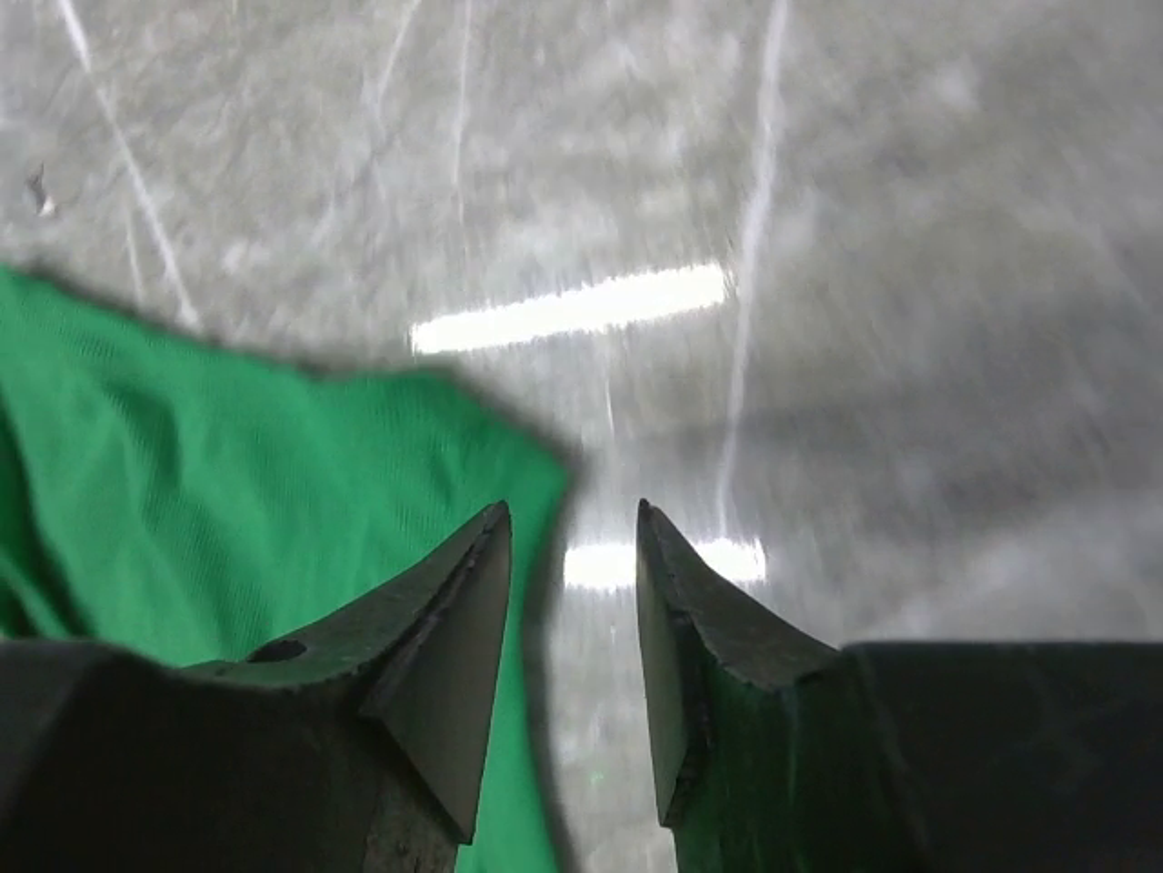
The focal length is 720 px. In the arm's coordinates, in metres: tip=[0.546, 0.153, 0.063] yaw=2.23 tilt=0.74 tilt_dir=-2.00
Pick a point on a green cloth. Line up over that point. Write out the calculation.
Green cloth: pixel (204, 499)
Spot straight below the gripper: (634, 473)
Offset right in the image ≈ -0.151 m
Offset up in the image ≈ -0.026 m
Image right, in the arm's axes = (cos(yaw), sin(yaw)) = (cos(2.23), sin(2.23)) = (-0.612, 0.790)
Image up, in the arm's axes = (-sin(yaw), cos(yaw)) = (-0.790, -0.612)
Move = offset right × image right + offset up × image up = -0.151 × (-0.612, 0.790) + (-0.026) × (-0.790, -0.612) = (0.113, -0.103) m
New position = tip + move = (0.546, 0.153) + (0.113, -0.103) = (0.659, 0.050) m
Distance to move = √(0.113² + (-0.103)²) = 0.153 m
Lined up to begin with (within 0.02 m)? 0.153 ≥ 0.02, so no
